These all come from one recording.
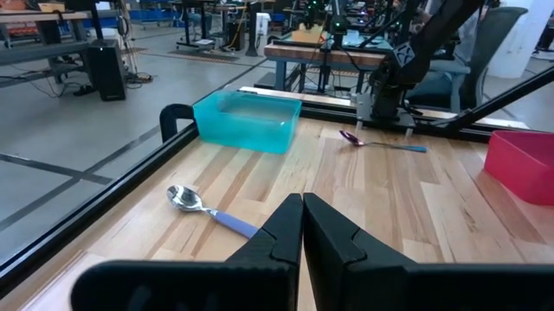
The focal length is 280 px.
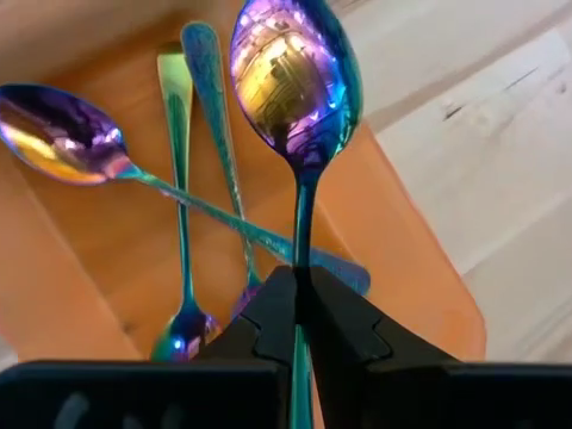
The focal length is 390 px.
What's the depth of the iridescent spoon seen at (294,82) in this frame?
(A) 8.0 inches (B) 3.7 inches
B
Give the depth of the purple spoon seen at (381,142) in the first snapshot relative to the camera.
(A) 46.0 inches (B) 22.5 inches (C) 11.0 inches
B
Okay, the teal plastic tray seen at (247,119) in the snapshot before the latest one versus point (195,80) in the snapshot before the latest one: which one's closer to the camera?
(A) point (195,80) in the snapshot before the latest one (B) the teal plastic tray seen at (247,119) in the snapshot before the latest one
B
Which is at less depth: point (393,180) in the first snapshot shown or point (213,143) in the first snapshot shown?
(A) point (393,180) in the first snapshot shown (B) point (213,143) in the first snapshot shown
A
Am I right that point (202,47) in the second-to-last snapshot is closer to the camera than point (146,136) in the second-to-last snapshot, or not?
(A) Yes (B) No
B
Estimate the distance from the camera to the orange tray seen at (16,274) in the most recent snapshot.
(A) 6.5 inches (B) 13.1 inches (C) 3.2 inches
A
